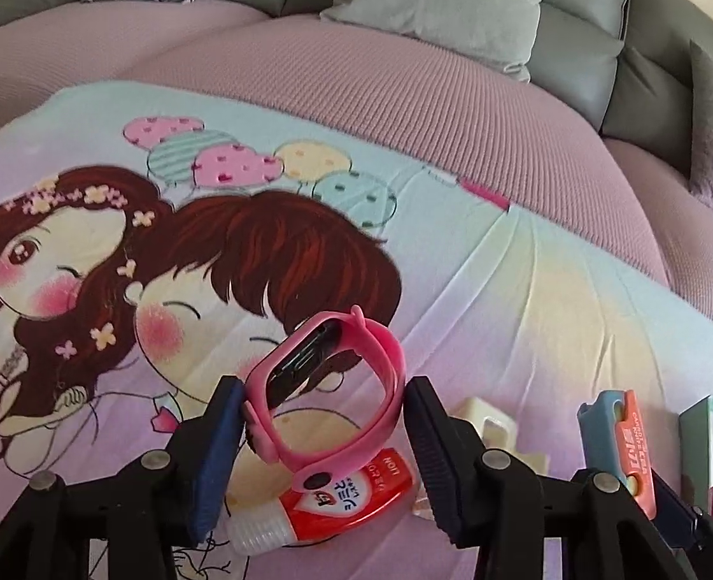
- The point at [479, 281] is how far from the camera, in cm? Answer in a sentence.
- In camera coordinates, the point at [479, 281] has a depth of 24 cm.
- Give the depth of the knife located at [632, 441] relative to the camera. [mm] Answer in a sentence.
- In this image, the depth of the knife located at [632, 441] is roughly 138 mm.
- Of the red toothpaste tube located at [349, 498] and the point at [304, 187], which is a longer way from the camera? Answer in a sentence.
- When the red toothpaste tube located at [349, 498] and the point at [304, 187] are compared by camera distance, the farther is the point at [304, 187].
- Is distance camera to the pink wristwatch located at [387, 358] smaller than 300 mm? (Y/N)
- Y
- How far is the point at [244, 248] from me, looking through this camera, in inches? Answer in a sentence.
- The z-distance from the camera to the point at [244, 248] is 8 in.
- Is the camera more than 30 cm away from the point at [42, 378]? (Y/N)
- N
